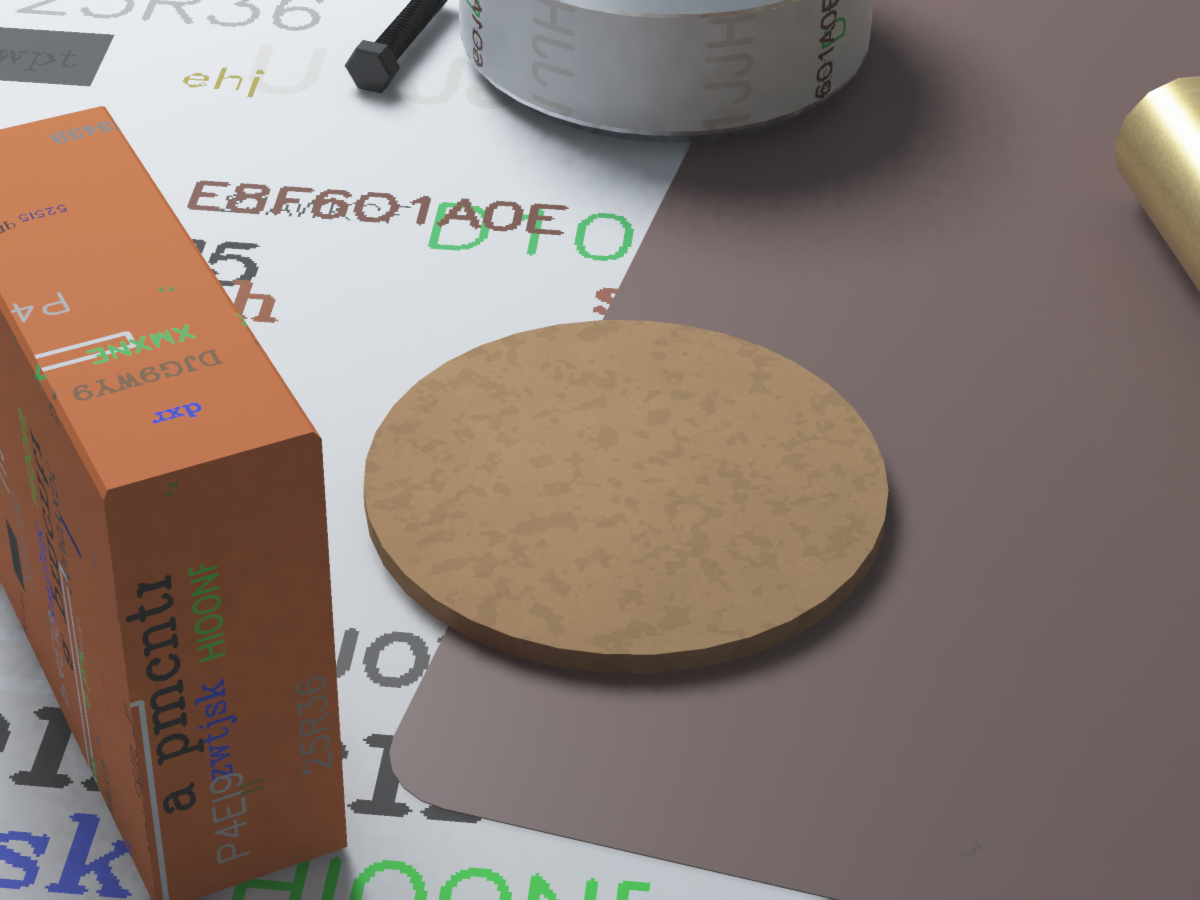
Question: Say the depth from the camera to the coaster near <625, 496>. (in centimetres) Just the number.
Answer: 43.9

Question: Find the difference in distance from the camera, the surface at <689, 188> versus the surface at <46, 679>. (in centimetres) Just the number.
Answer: 10.8

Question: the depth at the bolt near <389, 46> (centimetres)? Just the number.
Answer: 54.4

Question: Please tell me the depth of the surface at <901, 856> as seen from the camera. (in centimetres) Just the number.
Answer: 38.4

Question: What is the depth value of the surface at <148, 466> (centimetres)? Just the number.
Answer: 33.0

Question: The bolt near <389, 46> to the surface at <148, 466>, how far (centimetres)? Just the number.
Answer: 23.0

